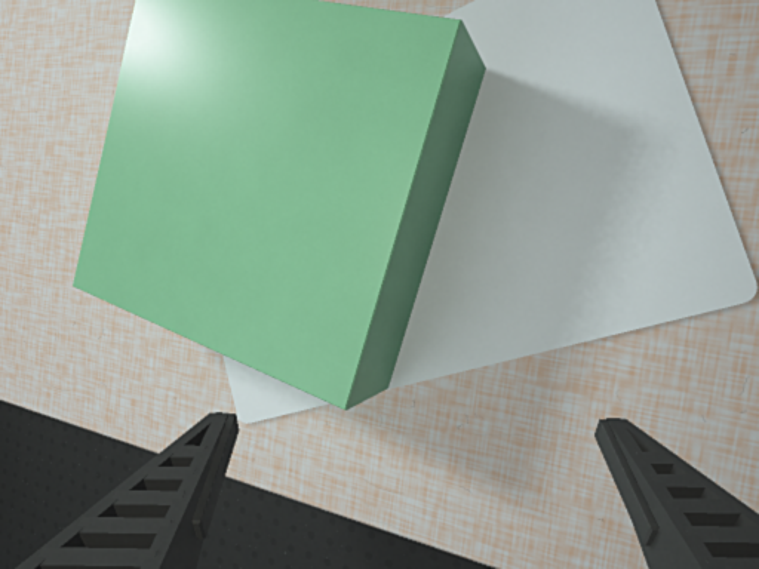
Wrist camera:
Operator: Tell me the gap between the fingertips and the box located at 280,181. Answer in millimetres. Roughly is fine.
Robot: Close to 187 mm.
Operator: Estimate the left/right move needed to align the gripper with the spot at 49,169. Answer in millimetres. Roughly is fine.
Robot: About 295 mm left, I think.
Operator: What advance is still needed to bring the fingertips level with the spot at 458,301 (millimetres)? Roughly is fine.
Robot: 165 mm more.
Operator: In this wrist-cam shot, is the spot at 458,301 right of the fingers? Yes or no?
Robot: yes
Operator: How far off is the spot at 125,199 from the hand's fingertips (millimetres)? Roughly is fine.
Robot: Something like 272 mm.
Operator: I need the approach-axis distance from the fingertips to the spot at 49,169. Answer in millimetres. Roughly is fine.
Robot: Something like 334 mm.
